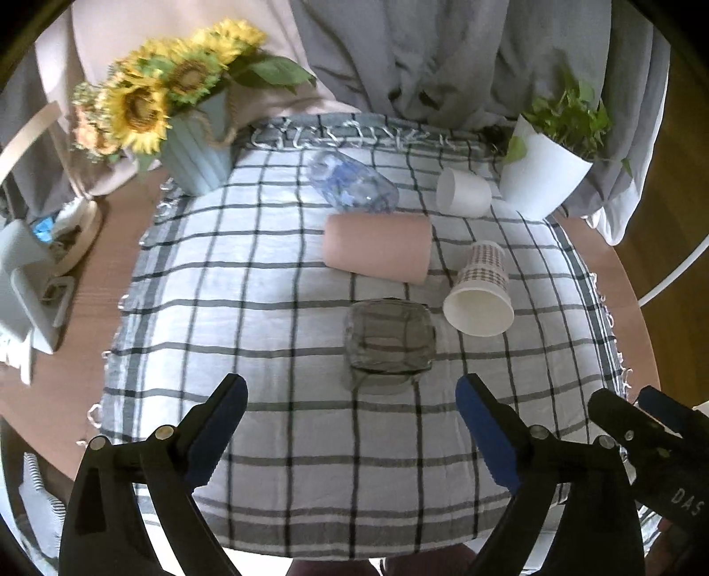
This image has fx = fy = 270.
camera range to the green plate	no green plate in view
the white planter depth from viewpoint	12.1 in
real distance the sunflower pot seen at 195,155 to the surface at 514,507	17.5 in
